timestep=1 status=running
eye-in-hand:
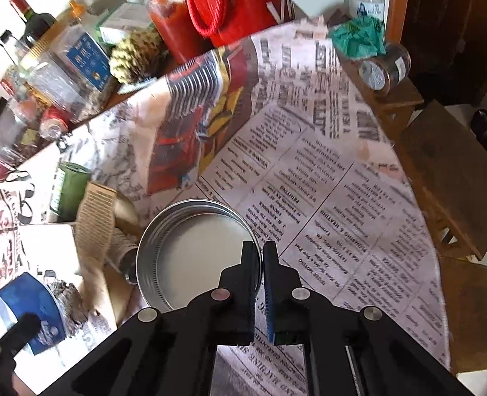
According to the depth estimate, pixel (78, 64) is 8.1 inches from the camera.
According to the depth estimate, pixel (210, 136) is 7.6 inches from the camera.
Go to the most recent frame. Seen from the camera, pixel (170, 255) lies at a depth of 5.5 inches.
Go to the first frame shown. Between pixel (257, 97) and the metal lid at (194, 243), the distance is 5.5 inches.
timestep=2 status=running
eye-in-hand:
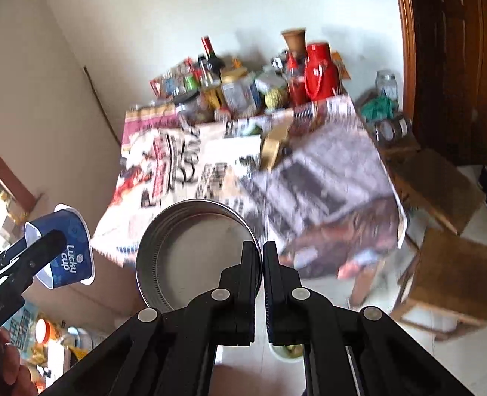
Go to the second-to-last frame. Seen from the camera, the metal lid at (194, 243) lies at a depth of 5.5 inches.
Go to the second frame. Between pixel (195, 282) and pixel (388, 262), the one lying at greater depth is pixel (388, 262).
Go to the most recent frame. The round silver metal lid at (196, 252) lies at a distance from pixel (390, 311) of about 40.2 inches.
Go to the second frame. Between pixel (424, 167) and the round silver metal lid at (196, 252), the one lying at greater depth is pixel (424, 167).
